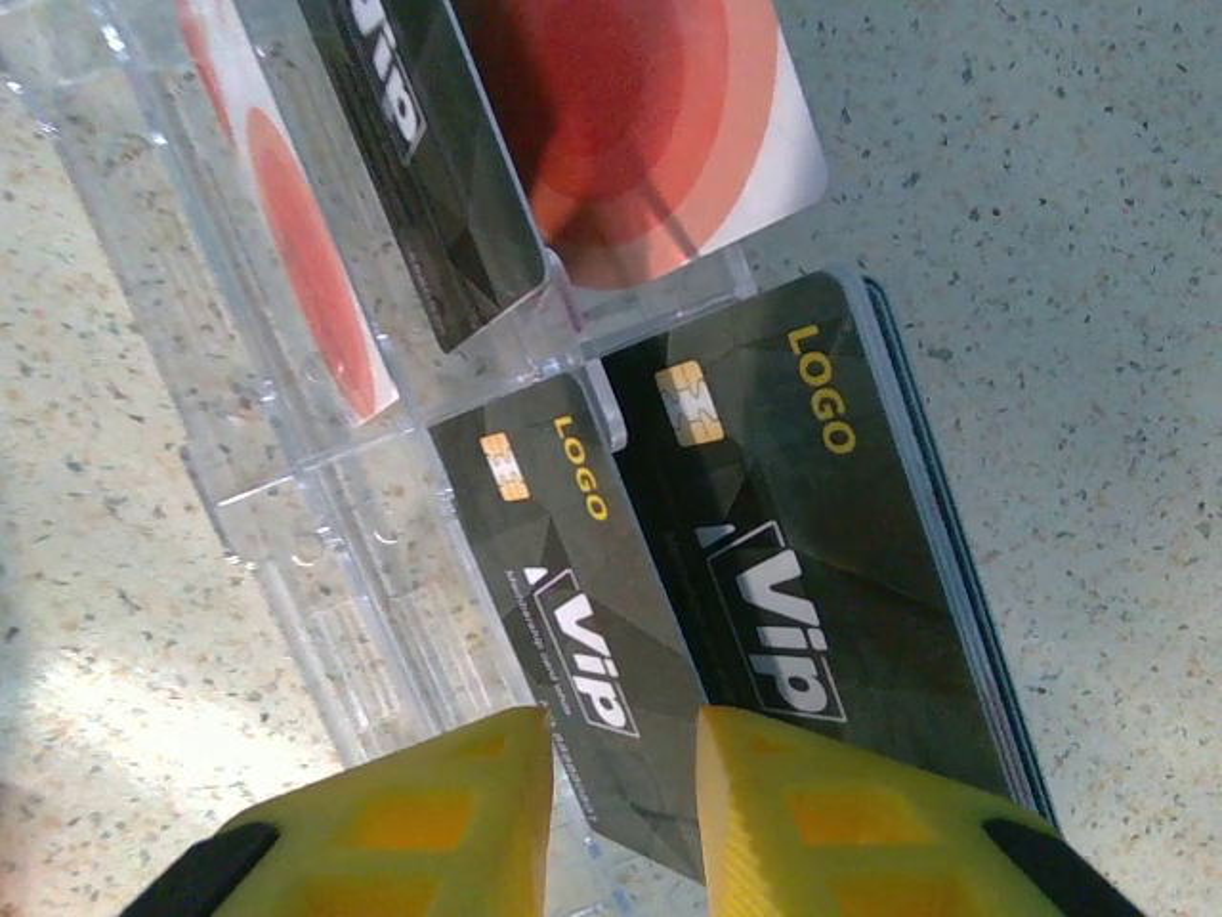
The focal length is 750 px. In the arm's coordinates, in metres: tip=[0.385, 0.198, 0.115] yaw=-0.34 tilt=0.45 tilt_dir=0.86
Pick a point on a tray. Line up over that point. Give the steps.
Tray: at (287, 478)
Going straight down, the gripper lands at: (597, 679)
Error right in the picture ≈ -0.064 m
Error up in the picture ≈ 0.029 m
Picture right, in the arm's axes = (cos(yaw), sin(yaw)) = (cos(-0.34), sin(-0.34)) = (0.943, -0.333)
Picture up, in the arm's axes = (-sin(yaw), cos(yaw)) = (0.333, 0.943)
Move = error right × picture right + error up × picture up = -0.064 × (0.943, -0.333) + 0.029 × (0.333, 0.943) = (-0.051, 0.049) m
Goal = tip + move = (0.385, 0.198) + (-0.051, 0.049) = (0.334, 0.247) m
Distance to move = √((-0.051)² + 0.049²) = 0.071 m
Lined up already (within 0.02 m)? 0.071 ≥ 0.02, so no
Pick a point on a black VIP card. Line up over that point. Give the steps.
Black VIP card: at (573, 593)
Going straight down, the gripper lands at: (597, 679)
Error right in the picture ≈ -0.003 m
Error up in the picture ≈ 0.014 m
Picture right, in the arm's axes = (cos(yaw), sin(yaw)) = (cos(-0.34), sin(-0.34)) = (0.943, -0.333)
Picture up, in the arm's axes = (-sin(yaw), cos(yaw)) = (0.333, 0.943)
Move = error right × picture right + error up × picture up = -0.003 × (0.943, -0.333) + 0.014 × (0.333, 0.943) = (0.002, 0.014) m
Goal = tip + move = (0.385, 0.198) + (0.002, 0.014) = (0.387, 0.212) m
Distance to move = √(0.002² + 0.014²) = 0.014 m
Lined up already (within 0.02 m)? 0.014 < 0.02, so yes
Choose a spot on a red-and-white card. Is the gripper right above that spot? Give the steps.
Red-and-white card: at (650, 115)
Going straight down, the gripper lands at: (597, 679)
Error right in the picture ≈ 0.005 m
Error up in the picture ≈ 0.078 m
Picture right, in the arm's axes = (cos(yaw), sin(yaw)) = (cos(-0.34), sin(-0.34)) = (0.943, -0.333)
Picture up, in the arm's axes = (-sin(yaw), cos(yaw)) = (0.333, 0.943)
Move = error right × picture right + error up × picture up = 0.005 × (0.943, -0.333) + 0.078 × (0.333, 0.943) = (0.031, 0.072) m
Goal = tip + move = (0.385, 0.198) + (0.031, 0.072) = (0.416, 0.270) m
Distance to move = √(0.031² + 0.072²) = 0.078 m
Lined up (within 0.02 m)? 0.078 ≥ 0.02, so no
